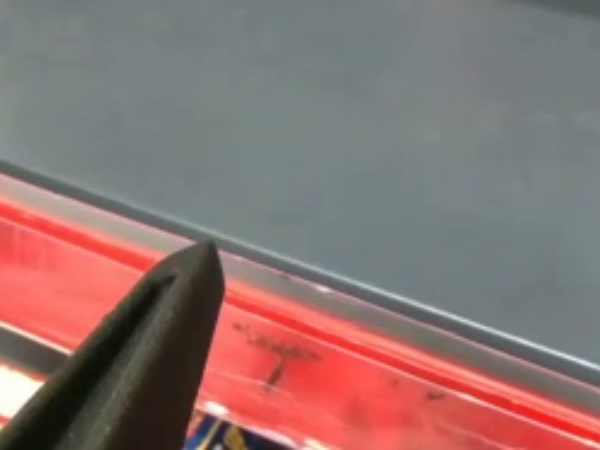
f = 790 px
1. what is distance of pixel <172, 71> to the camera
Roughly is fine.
About 27 centimeters from the camera.
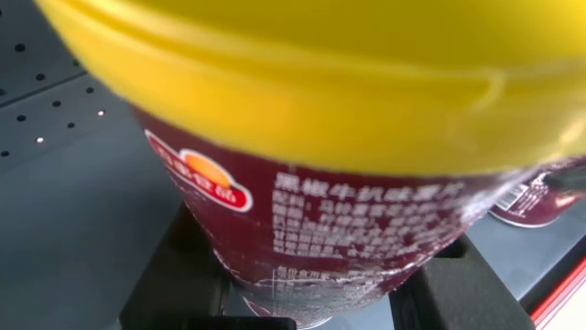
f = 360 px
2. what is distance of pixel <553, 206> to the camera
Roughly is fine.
About 24 centimeters from the camera.
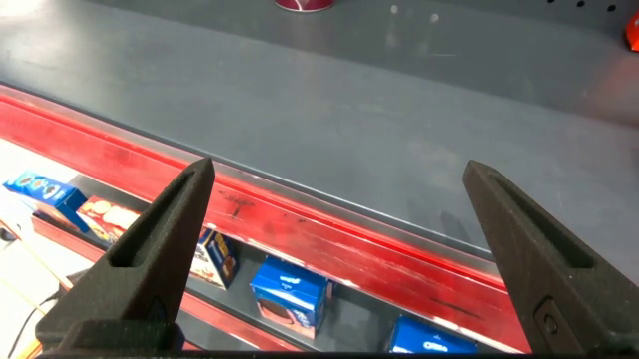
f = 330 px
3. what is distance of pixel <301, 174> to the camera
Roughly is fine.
About 20 centimeters from the camera.
